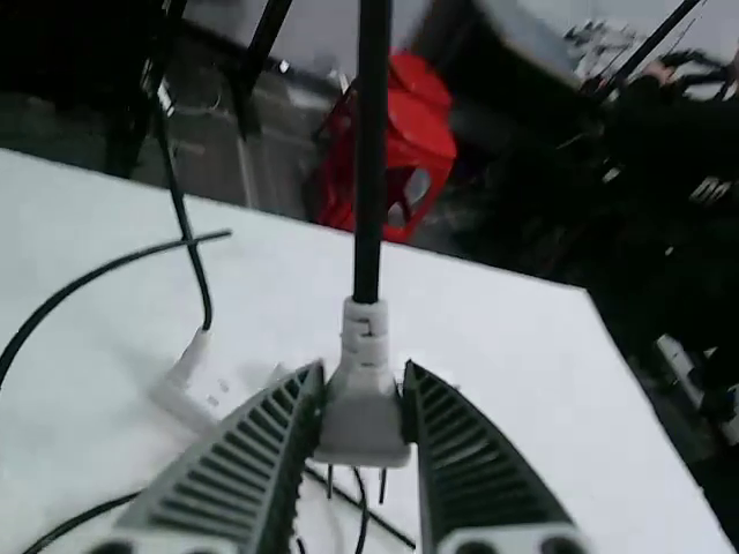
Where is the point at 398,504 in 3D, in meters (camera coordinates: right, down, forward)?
(0.026, 0.149, 0.336)

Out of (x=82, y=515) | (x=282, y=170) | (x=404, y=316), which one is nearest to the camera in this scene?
(x=82, y=515)

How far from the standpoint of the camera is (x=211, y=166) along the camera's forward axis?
1486 millimetres

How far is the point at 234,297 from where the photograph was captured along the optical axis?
0.36 m

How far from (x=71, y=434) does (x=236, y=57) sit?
5.963 feet

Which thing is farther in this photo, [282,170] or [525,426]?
[282,170]

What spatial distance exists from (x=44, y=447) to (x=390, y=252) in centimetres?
31.0

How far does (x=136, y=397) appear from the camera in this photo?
11.27 inches

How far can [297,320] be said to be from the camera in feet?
1.23

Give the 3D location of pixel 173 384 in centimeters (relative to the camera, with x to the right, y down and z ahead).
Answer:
(-10.3, 6.3, 29.4)

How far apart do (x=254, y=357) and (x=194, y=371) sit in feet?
0.15

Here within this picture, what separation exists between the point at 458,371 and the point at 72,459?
0.29 m

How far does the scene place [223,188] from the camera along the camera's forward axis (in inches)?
57.49

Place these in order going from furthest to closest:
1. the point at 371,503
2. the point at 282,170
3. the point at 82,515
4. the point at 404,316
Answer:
the point at 282,170, the point at 404,316, the point at 371,503, the point at 82,515

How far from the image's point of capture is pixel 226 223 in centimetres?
39.1

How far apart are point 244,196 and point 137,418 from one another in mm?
1256

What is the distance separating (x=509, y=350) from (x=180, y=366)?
31.3 centimetres

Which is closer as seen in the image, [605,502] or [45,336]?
[45,336]

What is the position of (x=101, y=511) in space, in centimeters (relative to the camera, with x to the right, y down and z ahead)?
(-12.1, 11.3, 24.7)

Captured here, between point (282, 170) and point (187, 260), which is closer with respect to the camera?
point (187, 260)

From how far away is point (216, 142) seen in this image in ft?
5.08

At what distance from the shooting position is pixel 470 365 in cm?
44.9

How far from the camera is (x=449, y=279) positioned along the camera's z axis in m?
0.51
